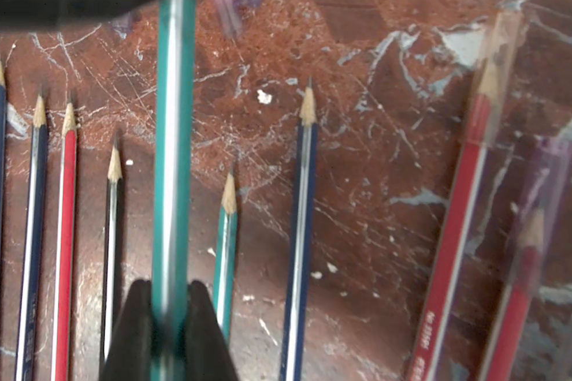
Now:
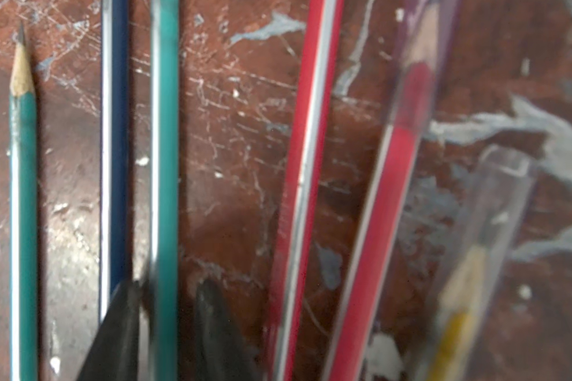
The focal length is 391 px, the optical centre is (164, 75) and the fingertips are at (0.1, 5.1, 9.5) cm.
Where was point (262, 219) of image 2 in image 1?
[408, 333]
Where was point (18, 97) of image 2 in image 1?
[230, 214]
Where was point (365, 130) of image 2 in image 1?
[487, 281]
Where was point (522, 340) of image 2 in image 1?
out of view
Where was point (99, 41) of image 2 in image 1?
[291, 184]
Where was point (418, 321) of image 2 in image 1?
out of view
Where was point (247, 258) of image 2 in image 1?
[395, 360]
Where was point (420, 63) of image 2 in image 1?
[532, 247]
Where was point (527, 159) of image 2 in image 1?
out of view
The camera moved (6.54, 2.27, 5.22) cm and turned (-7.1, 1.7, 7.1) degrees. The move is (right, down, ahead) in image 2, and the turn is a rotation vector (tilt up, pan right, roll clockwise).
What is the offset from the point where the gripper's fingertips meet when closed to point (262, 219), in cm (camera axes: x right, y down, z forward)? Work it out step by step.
Match in image 1: (408, 333)
Lens distortion: small
Corrected for the turn = (408, 333) rotated by (7.1, -1.7, -7.1) degrees = (402, 237)
Shift in x = 402 − 262 = 140 px
Pixels from centre = 402 − 164 = 238 px
Depth = (focal length × move right − pixels from centre × move ahead) ÷ shift = (391 × 6.54 − 238 × 5.22) ÷ 140 = (2557.14 − 1242.36) ÷ 140 = 1314.78 ÷ 140 = 9.4 cm
Right of the camera ≈ 2.4 cm
Down from the camera ≈ 3.3 cm
From the fingertips = (right, down, depth) − fingertips = (2.4, 3.3, 9.4) − (0.1, 5.1, 9.5) = (2.3, -1.8, -0.1) cm
Between the fingers? maybe
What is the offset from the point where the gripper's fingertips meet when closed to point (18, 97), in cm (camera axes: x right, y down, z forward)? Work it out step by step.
Match in image 1: (230, 214)
Lens distortion: small
Corrected for the turn = (230, 214) rotated by (7.1, -1.7, -7.1) degrees = (229, 153)
Shift in x = 229 − 18 = 211 px
Pixels from centre = 229 − 164 = 65 px
Depth = (focal length × move right − pixels from centre × move ahead) ÷ shift = (391 × 6.54 − 65 × 5.22) ÷ 211 = (2557.14 − 339.3) ÷ 211 = 2217.84 ÷ 211 = 10.5 cm
Right of the camera = (x − centre x) × depth ÷ focal length = (18 − 164) × 10.5 ÷ 391 = -3.9 cm
Down from the camera = (y − centre y) × depth ÷ focal length = (97 − 75) × 10.5 ÷ 391 = 0.6 cm
From the fingertips = (right, down, depth) − fingertips = (-3.9, 0.6, 10.5) − (0.1, 5.1, 9.5) = (-4.0, -4.5, 1.0) cm
Between the fingers? no
